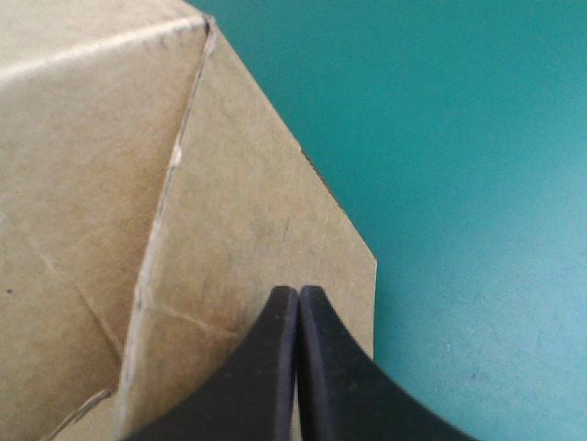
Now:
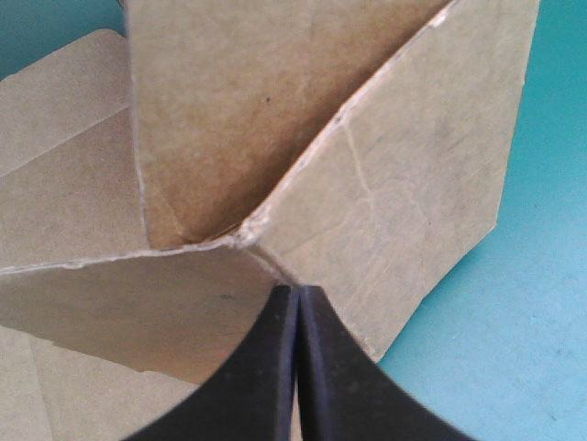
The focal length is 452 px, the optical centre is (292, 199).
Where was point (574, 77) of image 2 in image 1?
[472, 89]
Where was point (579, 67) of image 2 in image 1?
[476, 77]
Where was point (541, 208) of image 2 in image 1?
[449, 231]
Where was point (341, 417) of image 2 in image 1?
on the gripper
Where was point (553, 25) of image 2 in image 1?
[450, 37]
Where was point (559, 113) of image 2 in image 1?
[460, 130]
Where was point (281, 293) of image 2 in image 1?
on the gripper
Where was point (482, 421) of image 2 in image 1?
out of view
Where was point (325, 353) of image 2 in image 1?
on the gripper
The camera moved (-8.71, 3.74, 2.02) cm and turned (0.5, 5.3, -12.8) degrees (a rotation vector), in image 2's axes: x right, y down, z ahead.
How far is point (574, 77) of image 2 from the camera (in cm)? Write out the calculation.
Same point in image 1: (472, 89)
Lens distortion: small
Corrected for the turn = (472, 89) rotated by (-0.5, -5.3, 12.8) degrees = (444, 133)
Shift in x = 444 − 574 = -130 px
Pixels from centre = 444 − 292 = 152 px
Depth = (focal length × move right − pixels from centre × move ahead) / shift = (452 × (-8.71) − 152 × 2.02) / (-130) = (-3936.92 − 307.04) / (-130) = -4243.96 / (-130) = 32.6 cm
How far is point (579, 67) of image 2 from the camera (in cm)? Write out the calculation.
Same point in image 1: (476, 77)
Lens distortion: small
Corrected for the turn = (476, 77) rotated by (-0.5, -5.3, 12.8) degrees = (450, 123)
Shift in x = 450 − 579 = -129 px
Pixels from centre = 450 − 292 = 158 px
Depth = (focal length × move right − pixels from centre × move ahead) / shift = (452 × (-8.71) − 158 × 2.02) / (-129) = (-3936.92 − 319.16) / (-129) = -4256.08 / (-129) = 33.0 cm
